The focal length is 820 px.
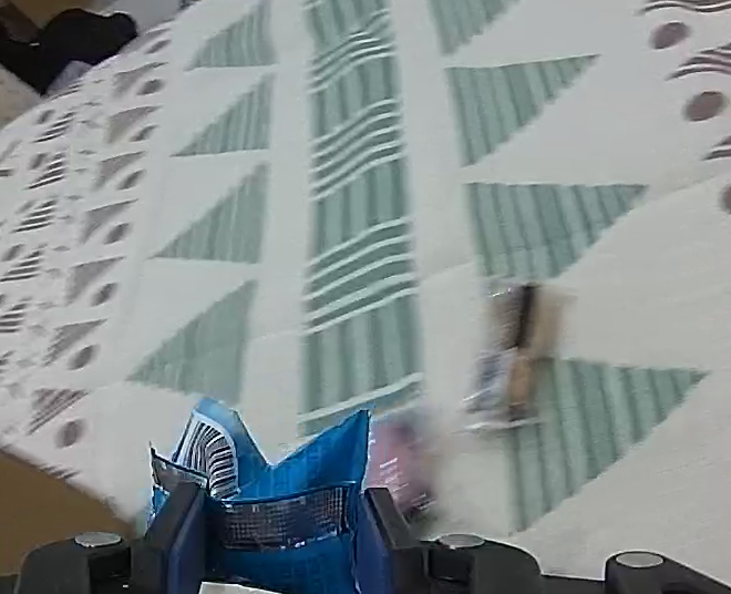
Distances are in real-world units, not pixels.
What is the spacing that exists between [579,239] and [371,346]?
90 mm

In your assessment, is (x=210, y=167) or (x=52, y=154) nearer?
(x=210, y=167)

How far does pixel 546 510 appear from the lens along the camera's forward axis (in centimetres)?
24.8

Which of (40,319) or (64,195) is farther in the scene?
(64,195)

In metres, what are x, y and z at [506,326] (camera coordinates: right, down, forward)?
(0.047, 0.010, 0.275)

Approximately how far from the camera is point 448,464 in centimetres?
27.5

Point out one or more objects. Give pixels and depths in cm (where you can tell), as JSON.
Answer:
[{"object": "small brown-and-clear packet", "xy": [516, 357]}, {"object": "pink packet", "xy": [400, 468]}, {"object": "blue snack packet", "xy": [295, 518], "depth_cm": 13.0}]

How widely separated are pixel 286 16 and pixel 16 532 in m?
0.365

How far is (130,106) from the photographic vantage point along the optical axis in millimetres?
552

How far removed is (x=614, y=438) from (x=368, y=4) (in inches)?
12.15

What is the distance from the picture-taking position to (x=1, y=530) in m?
0.247

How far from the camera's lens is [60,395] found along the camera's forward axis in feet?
1.331

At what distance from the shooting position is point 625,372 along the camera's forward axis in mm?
261

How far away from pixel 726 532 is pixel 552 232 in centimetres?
13.4

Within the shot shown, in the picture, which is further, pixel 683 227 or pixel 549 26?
pixel 549 26

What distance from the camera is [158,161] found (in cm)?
49.0

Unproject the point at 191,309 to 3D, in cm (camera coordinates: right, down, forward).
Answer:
(-8.4, 0.6, 39.2)

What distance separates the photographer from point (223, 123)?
47.3 cm
